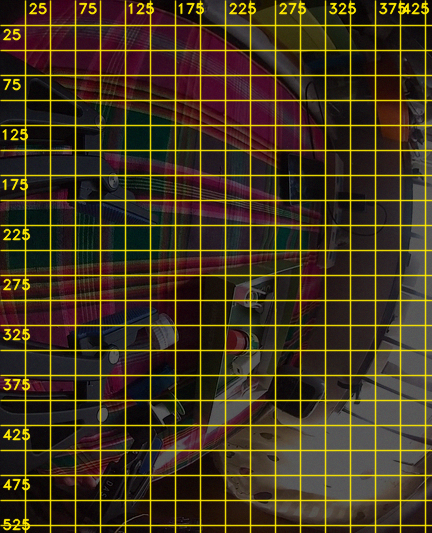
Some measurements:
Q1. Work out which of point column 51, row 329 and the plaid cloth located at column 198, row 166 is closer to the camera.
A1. point column 51, row 329

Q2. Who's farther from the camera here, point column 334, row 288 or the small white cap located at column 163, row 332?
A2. point column 334, row 288

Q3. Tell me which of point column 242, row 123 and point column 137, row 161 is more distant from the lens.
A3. point column 242, row 123

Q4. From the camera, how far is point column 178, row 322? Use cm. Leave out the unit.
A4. 18.9

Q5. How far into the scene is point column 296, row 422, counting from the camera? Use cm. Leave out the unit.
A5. 51.0

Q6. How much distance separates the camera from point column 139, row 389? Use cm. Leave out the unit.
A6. 16.2

